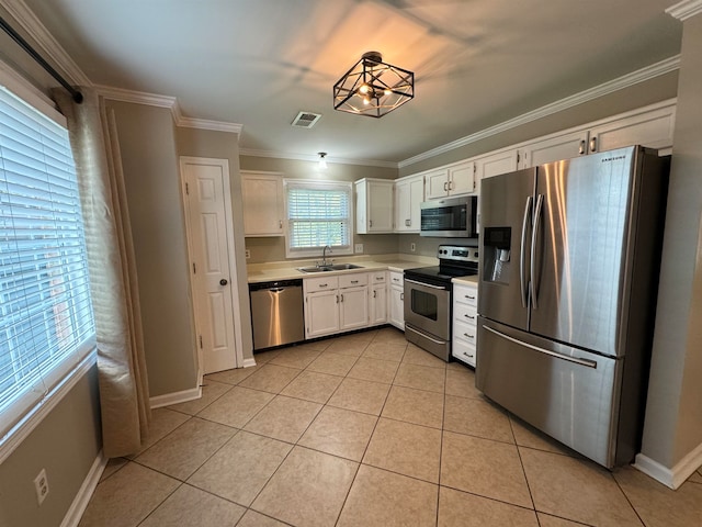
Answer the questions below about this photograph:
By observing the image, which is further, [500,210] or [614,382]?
[500,210]

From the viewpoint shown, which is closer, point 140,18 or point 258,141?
point 140,18

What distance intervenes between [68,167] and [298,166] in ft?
8.41

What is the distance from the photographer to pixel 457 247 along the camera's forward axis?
335cm

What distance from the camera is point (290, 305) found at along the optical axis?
3.39 m

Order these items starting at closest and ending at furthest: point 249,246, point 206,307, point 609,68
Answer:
point 609,68 → point 206,307 → point 249,246

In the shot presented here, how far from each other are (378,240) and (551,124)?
100 inches

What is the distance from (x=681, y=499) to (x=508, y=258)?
58.2 inches

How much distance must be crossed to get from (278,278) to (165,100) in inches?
73.7

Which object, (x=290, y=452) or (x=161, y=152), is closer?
(x=290, y=452)

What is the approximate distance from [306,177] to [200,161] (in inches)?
60.9

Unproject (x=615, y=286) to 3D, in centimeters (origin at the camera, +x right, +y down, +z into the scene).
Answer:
(137, 12, 150)

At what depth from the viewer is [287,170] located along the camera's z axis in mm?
3857

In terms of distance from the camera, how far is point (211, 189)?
2.72m

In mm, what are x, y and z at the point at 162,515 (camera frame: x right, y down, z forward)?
(-942, 1260, 1446)

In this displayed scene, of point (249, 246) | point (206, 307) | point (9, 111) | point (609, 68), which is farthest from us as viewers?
point (249, 246)

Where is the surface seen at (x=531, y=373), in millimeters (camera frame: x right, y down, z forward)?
(1201, 734, 1923)

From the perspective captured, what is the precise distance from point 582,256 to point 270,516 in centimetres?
214

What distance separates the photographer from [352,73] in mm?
1871

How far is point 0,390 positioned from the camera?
1.09 m

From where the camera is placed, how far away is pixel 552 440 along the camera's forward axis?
1903 mm

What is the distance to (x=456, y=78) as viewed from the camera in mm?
2039

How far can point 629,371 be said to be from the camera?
157 cm
